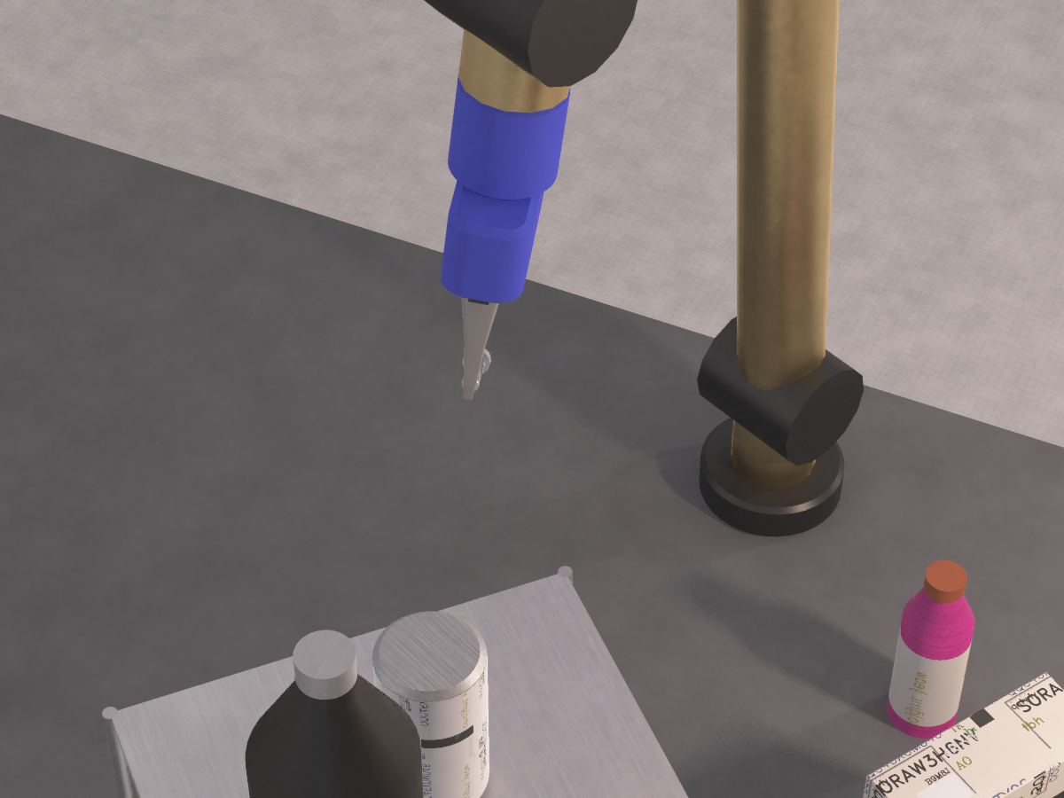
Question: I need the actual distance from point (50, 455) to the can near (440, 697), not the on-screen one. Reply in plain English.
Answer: I'd say 0.79 metres.

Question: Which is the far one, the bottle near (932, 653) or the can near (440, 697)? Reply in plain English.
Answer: The bottle is more distant.

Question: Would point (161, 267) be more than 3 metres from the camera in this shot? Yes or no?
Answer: no

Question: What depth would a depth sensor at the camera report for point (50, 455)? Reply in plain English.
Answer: It's 2.14 metres away.

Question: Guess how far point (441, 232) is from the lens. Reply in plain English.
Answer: Close to 3.57 metres.

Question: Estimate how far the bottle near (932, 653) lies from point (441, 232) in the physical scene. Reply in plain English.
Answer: Somewhere around 1.81 metres.

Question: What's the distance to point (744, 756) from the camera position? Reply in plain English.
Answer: It's roughly 1.92 metres from the lens.

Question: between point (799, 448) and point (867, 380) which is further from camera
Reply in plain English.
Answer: Point (867, 380) is further.

